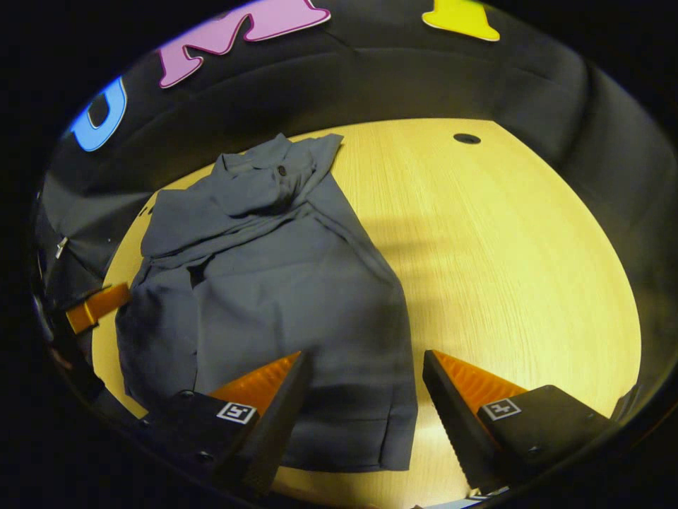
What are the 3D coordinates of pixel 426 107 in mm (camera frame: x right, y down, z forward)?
(188, -385, 383)

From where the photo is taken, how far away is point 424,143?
34.2 cm

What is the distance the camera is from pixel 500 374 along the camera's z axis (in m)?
0.121

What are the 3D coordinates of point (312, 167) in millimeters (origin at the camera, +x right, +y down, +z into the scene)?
(-42, -147, 313)

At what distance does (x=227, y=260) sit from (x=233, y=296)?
3.36 inches

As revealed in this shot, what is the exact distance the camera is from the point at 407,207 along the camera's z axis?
254 millimetres

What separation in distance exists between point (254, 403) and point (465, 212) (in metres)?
0.274

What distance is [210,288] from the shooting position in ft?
0.650

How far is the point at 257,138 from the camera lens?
0.470m

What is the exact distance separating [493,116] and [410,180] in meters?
0.403

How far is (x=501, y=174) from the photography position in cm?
25.4

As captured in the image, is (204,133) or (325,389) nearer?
(325,389)

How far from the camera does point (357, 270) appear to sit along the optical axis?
8.23 inches

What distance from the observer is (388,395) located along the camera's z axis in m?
0.135

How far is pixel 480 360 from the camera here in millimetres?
135

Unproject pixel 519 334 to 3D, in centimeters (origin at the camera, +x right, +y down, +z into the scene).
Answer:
(15.1, 7.7, 13.5)

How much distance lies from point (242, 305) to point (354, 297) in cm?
10.7

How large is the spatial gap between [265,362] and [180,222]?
11.90 inches

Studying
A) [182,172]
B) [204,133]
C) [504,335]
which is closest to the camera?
[504,335]

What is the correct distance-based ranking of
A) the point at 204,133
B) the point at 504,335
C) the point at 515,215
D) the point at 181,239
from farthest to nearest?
the point at 204,133 → the point at 181,239 → the point at 515,215 → the point at 504,335

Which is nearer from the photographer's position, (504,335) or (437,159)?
(504,335)

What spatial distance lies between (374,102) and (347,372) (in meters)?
0.535
